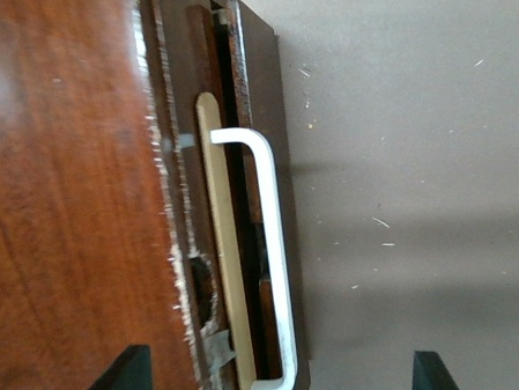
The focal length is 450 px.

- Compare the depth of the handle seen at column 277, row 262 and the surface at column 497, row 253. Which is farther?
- the surface at column 497, row 253
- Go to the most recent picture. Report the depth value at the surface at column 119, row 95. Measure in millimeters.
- 200 millimetres
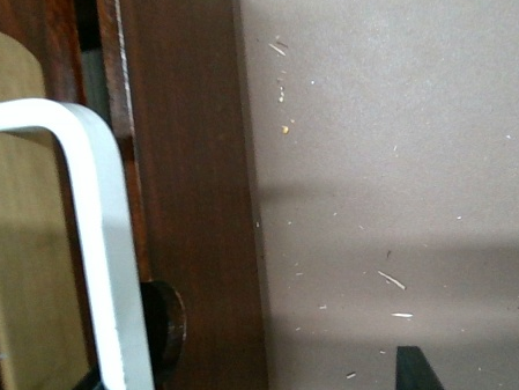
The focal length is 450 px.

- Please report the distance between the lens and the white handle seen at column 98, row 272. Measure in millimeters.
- 118 millimetres
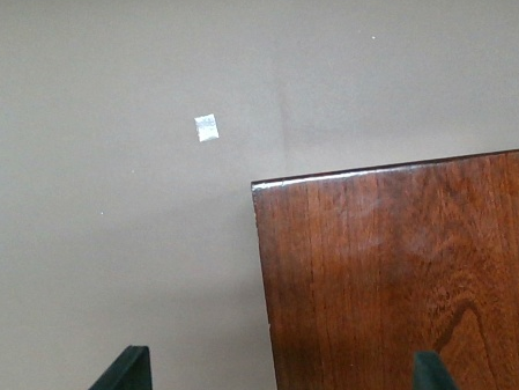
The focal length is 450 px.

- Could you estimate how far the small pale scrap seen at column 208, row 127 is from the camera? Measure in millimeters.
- 558 millimetres
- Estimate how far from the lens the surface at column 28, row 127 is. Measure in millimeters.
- 568 millimetres
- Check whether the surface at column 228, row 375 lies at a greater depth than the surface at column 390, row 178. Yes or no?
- yes
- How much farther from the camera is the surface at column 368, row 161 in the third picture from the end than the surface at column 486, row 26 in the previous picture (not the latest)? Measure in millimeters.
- 167 millimetres
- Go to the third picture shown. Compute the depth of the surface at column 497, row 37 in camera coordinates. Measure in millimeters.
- 539 millimetres
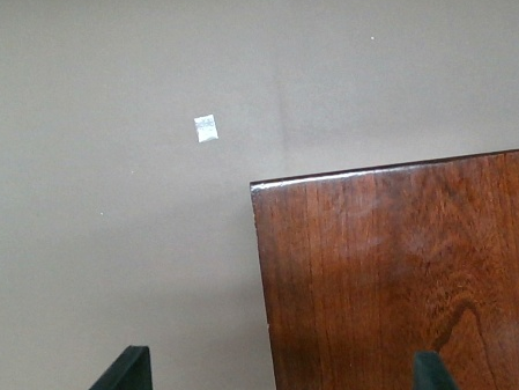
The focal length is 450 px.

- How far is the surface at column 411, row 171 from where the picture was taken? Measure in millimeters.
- 340 millimetres
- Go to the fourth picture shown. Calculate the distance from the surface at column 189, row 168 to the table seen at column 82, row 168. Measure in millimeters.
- 134 millimetres
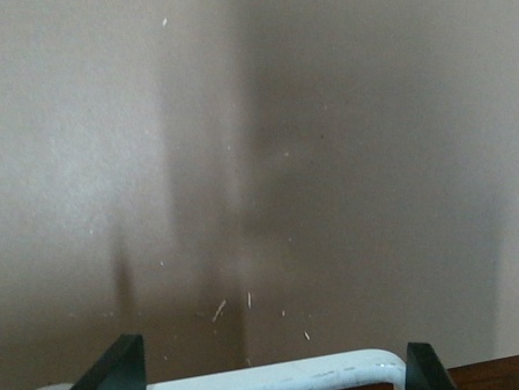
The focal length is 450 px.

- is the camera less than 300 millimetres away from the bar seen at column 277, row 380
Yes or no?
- yes
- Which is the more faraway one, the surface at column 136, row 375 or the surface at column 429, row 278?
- the surface at column 429, row 278
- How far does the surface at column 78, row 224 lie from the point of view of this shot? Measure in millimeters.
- 277 millimetres
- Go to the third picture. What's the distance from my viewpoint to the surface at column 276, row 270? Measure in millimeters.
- 346 millimetres
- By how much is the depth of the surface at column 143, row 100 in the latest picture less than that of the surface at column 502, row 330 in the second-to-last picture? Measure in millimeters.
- 68 millimetres
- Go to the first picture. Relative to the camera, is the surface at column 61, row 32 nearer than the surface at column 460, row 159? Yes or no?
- yes
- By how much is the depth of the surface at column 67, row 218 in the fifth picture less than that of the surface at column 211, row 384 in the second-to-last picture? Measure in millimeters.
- 286 millimetres
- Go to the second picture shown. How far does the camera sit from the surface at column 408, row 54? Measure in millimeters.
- 229 millimetres
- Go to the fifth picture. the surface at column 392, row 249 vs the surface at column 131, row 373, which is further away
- the surface at column 392, row 249
